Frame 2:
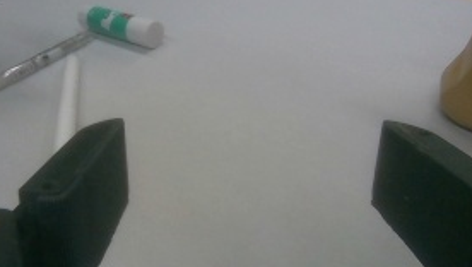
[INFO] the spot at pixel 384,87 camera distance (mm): 283
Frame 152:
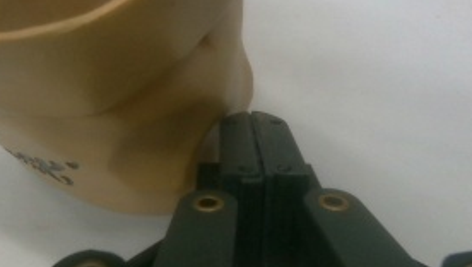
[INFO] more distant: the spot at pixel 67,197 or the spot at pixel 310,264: spot at pixel 67,197
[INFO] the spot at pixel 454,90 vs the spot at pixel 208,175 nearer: spot at pixel 208,175
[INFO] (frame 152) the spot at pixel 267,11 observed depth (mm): 163
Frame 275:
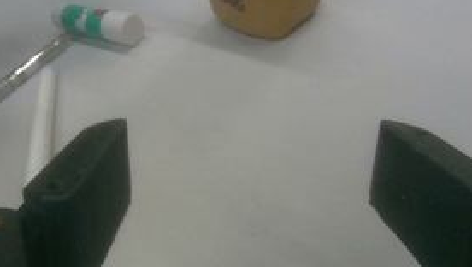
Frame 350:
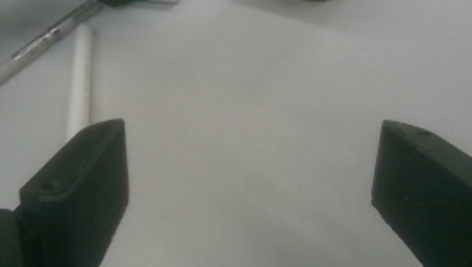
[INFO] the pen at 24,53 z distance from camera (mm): 282
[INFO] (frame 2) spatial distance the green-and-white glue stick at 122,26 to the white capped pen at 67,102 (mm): 100
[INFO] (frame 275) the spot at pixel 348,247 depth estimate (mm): 164
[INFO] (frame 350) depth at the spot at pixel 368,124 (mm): 189
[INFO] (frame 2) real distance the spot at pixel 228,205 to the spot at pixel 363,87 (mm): 147
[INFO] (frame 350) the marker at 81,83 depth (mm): 244
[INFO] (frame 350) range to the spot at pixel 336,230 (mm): 158
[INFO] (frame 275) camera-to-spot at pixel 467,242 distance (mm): 72
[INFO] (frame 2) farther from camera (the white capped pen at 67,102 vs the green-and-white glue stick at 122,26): green-and-white glue stick
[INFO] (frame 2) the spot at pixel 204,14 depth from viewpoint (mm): 397
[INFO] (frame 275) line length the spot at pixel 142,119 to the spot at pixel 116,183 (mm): 160
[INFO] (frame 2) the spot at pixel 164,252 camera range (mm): 185
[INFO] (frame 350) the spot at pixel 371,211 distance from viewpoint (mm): 160
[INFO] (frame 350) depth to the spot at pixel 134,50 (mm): 268
